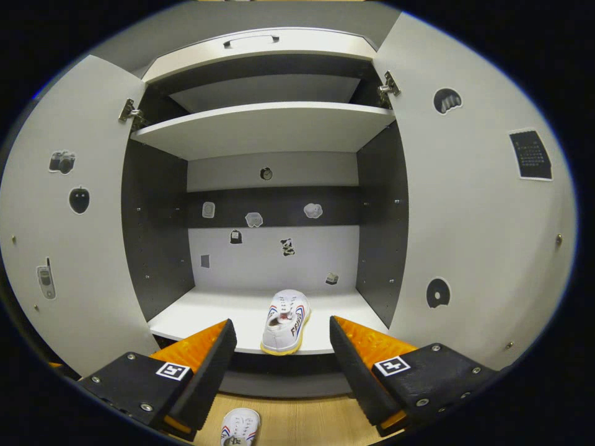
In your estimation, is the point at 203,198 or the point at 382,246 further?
the point at 203,198

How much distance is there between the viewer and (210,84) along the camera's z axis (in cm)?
30.5

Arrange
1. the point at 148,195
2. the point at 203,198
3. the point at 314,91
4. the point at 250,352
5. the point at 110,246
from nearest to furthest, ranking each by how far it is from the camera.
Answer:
the point at 110,246
the point at 250,352
the point at 148,195
the point at 314,91
the point at 203,198

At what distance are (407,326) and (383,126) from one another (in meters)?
0.374

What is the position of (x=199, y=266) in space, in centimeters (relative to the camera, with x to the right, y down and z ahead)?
(-27.2, 13.9, 49.1)

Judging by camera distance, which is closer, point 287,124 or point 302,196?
point 287,124

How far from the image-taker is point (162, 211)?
0.360 metres

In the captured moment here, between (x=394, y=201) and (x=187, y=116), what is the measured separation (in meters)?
0.383

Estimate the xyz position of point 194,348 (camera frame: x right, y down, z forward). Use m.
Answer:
(-0.061, 0.088, 0.085)

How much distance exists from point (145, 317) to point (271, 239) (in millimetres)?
367

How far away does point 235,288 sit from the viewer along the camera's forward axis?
1.633 feet

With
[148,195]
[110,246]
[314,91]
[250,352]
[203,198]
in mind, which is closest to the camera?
[110,246]

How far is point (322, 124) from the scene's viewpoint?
32.1 centimetres

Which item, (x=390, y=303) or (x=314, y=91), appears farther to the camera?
(x=314, y=91)

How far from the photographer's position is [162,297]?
12.71 inches

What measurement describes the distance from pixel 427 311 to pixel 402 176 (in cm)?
21.3

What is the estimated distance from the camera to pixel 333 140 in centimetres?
40.4

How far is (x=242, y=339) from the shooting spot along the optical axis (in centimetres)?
26.8

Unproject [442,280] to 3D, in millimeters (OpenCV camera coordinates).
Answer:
(150, 64, 152)

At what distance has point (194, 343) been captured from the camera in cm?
9.1

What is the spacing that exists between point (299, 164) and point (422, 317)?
0.455m

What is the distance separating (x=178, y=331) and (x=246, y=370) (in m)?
0.219

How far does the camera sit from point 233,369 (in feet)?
1.086
